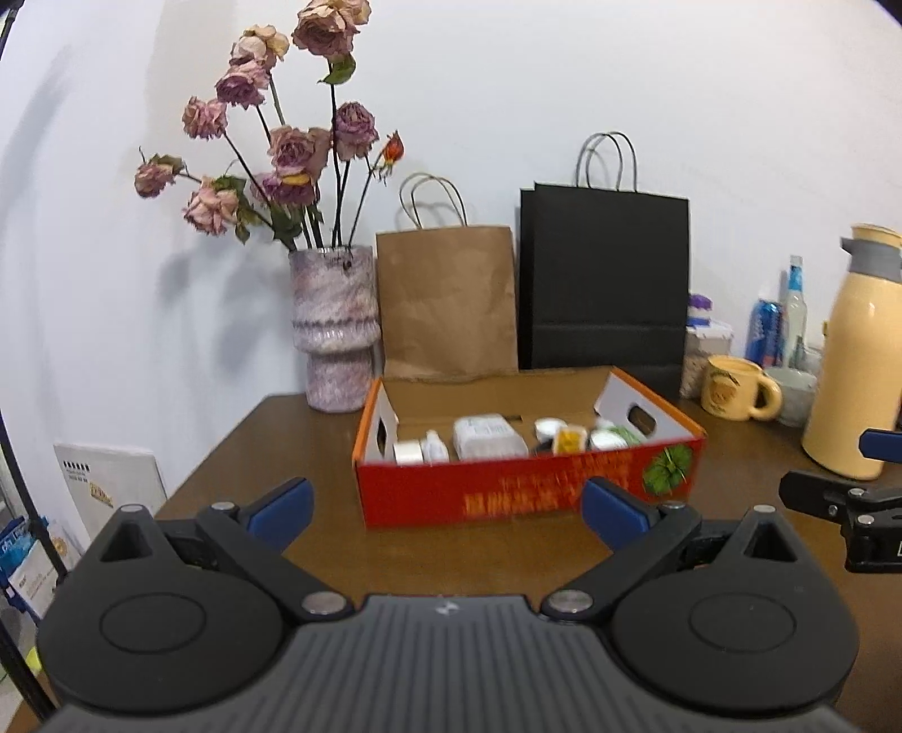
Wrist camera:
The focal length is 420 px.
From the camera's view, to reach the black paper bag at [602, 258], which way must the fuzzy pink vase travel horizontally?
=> right
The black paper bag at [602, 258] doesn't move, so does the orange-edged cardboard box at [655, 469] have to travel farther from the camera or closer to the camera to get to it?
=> farther
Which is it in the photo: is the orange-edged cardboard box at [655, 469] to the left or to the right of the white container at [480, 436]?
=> right
